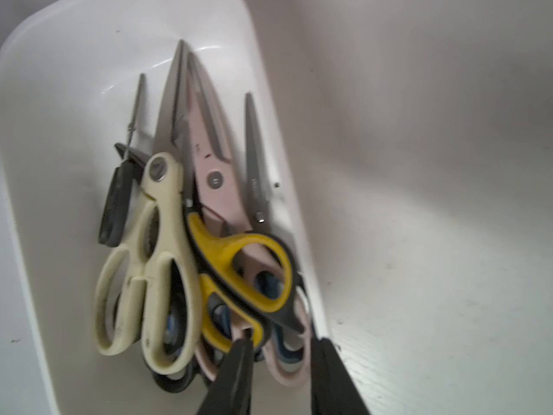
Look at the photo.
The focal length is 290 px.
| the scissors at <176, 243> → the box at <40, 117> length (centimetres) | 13.3 |
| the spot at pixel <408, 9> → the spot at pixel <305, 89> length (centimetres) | 7.8 |
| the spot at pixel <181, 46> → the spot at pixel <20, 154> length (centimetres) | 12.1 |
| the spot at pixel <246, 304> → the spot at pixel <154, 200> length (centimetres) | 8.5 |
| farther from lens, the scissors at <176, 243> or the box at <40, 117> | box |
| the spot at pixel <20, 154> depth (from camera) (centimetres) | 18.0 |
